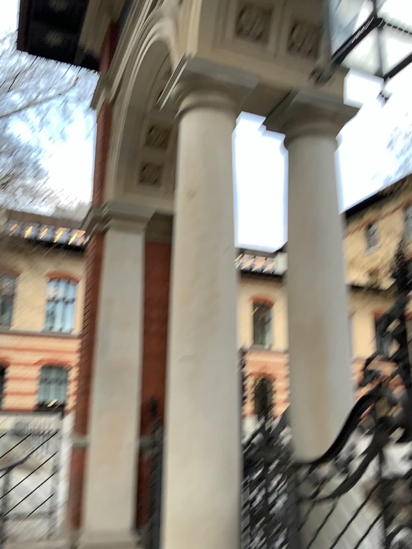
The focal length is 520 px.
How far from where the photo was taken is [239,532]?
2560mm

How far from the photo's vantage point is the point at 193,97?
3090 mm

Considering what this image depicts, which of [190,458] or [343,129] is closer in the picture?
[190,458]

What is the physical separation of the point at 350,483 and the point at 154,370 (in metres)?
2.73

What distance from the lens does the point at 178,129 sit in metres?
3.13

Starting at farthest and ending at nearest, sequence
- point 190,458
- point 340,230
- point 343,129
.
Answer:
point 343,129, point 340,230, point 190,458

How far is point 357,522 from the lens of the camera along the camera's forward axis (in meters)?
2.52

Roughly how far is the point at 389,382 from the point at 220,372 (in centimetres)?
90

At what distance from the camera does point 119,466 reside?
4.44 m

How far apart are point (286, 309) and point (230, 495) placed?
43.9 inches

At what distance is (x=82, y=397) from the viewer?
4.74 metres

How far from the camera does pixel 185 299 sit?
9.00ft

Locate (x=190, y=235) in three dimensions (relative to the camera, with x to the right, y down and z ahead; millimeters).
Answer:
(-83, -213, 2843)

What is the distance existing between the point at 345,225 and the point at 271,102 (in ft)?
3.15

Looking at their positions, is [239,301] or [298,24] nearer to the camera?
[239,301]

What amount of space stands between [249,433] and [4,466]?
2.37m

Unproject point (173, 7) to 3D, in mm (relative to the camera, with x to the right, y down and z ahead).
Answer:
(-217, -1784, 3506)

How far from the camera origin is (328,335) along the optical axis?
2.97 m

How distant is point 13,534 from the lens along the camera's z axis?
4.02 m

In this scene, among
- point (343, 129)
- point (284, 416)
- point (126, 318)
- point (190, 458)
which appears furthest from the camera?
point (126, 318)

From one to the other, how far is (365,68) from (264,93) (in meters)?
0.91

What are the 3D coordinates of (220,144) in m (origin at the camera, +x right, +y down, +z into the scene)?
(0.08, -0.74, 2.98)

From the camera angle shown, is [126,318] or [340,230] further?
[126,318]
